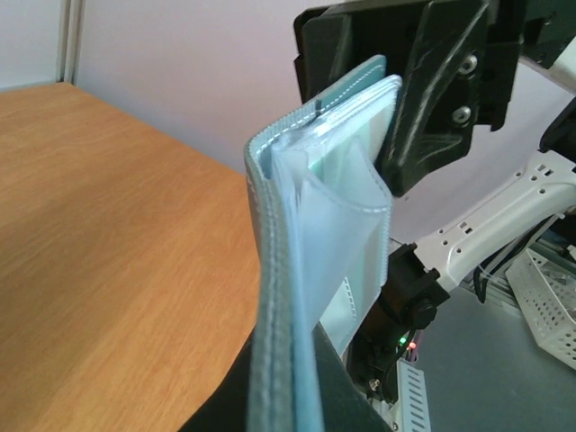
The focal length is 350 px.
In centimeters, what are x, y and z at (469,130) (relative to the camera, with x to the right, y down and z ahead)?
(7.7, -3.5, 14.7)

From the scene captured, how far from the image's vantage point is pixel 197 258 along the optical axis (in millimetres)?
502

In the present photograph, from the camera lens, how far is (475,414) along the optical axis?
1.585 ft

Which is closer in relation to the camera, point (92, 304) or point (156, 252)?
point (92, 304)

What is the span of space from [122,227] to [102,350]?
0.19 meters

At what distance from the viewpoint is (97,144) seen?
2.022 feet

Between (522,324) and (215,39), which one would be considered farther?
(522,324)

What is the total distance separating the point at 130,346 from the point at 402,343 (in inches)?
13.42

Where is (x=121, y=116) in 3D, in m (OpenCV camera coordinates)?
(-0.340, -0.201, 0.727)

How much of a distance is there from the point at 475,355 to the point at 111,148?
0.72 metres

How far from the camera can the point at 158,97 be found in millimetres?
743

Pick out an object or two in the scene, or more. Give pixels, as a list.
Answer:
- pale teal-green credit card (344,151)

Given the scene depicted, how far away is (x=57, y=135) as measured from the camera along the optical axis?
1.934 ft

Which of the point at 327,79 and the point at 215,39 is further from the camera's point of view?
the point at 215,39

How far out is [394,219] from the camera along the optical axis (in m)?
0.77

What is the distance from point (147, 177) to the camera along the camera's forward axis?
60.1 centimetres

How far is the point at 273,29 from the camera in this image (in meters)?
0.64

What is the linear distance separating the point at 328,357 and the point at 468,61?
119 mm
